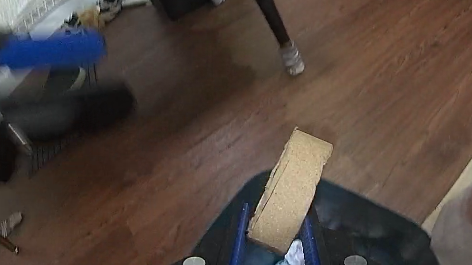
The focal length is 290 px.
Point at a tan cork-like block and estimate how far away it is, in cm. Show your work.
Location: (284, 205)
Edges: (267, 181), (311, 201)
Apparent size = √((311 - 267)² + (201 - 181)²) = 48 px
Actual size ≈ 1.8 cm
Depth = focal length · actual size / apparent size = 290 · 1.8 / 48 = 10.9 cm
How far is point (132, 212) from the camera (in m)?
0.635
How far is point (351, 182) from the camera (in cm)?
57.8
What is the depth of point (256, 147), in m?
0.666
